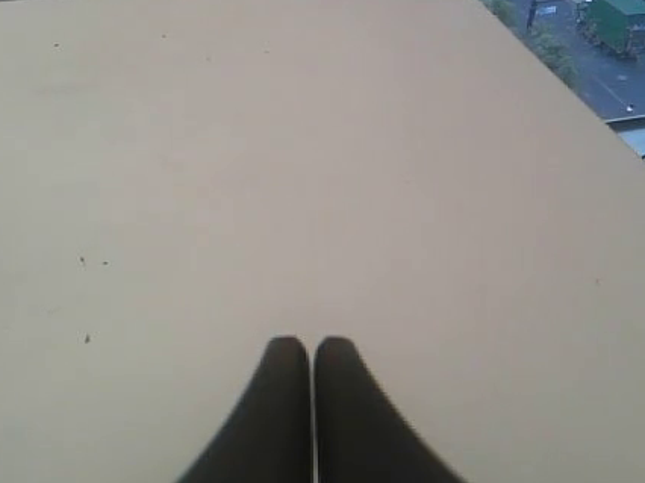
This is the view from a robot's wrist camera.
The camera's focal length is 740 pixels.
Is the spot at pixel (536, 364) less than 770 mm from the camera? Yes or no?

Yes

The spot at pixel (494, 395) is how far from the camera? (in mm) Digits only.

339

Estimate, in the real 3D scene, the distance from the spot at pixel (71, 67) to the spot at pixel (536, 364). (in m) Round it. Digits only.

0.43

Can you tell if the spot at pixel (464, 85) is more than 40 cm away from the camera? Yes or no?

Yes

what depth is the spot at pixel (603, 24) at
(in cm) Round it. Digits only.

180

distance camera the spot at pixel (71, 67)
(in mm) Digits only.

585

